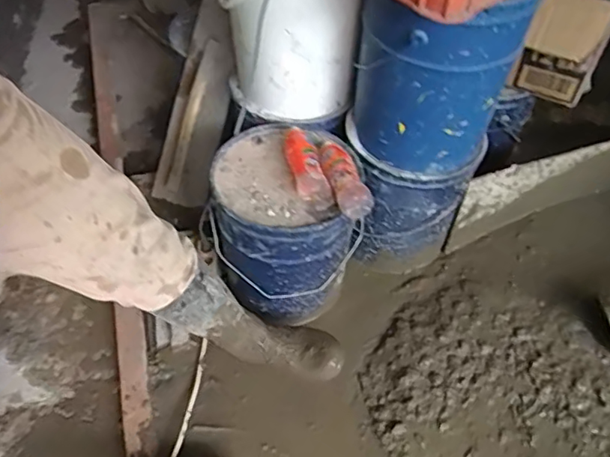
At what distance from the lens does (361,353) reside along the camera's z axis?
1234 mm

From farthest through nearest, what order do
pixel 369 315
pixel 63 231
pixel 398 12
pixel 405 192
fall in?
pixel 369 315 > pixel 405 192 > pixel 398 12 > pixel 63 231

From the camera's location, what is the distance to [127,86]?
205.3 centimetres

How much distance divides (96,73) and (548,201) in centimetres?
160.8

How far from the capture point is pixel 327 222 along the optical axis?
0.994m

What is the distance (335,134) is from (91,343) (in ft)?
2.426

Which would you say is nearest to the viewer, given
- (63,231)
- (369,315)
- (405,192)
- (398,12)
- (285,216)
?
(63,231)

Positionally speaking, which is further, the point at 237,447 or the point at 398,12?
the point at 237,447

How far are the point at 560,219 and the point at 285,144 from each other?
81.1cm

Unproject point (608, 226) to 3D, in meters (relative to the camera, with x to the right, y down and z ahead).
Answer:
(0.797, -0.005, 1.421)

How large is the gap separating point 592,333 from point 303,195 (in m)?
0.732

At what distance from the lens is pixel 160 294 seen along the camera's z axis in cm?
77.7

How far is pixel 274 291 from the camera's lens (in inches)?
45.46

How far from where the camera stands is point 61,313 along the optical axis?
4.272 ft

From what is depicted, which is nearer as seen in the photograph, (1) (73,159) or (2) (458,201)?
(1) (73,159)

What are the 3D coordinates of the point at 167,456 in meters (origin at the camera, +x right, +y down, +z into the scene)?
(-0.265, 0.440, 1.042)

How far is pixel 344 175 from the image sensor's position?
1015 millimetres

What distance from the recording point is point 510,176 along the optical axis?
121.9cm

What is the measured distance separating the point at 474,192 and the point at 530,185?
0.595ft

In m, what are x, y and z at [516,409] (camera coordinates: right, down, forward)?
(0.437, 0.374, 1.117)

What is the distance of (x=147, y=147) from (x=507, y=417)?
4.591 ft

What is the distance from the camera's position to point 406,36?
868 millimetres
